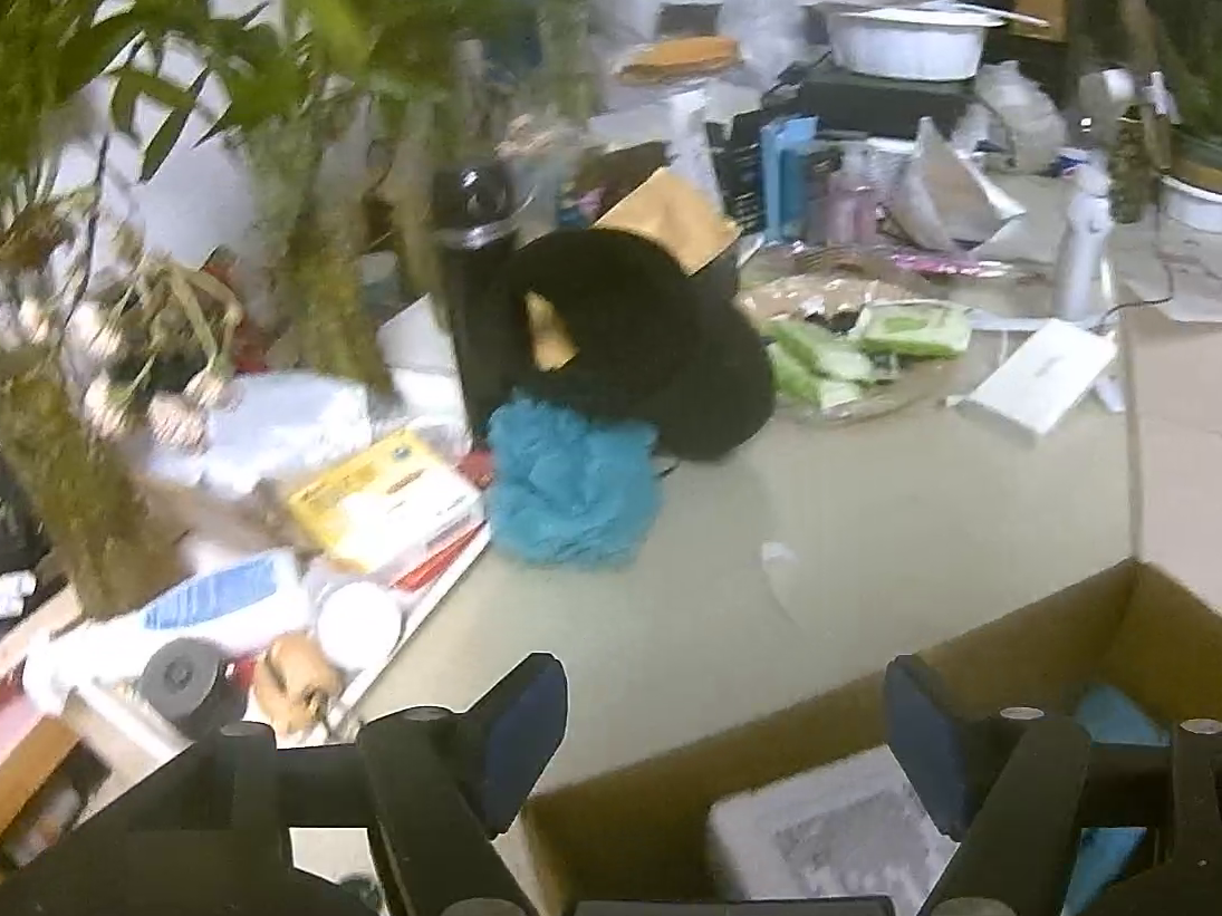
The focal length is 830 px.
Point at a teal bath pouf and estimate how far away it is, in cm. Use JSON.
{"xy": [567, 482], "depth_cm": 50.0}
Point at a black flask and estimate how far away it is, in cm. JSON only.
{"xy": [478, 276], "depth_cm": 53.4}
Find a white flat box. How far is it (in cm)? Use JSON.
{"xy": [1041, 376], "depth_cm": 66.4}
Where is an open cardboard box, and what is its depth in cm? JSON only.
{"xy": [1069, 622], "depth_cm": 29.5}
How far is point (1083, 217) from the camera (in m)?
0.664
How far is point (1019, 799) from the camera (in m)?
0.075
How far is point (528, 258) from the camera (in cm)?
52.4
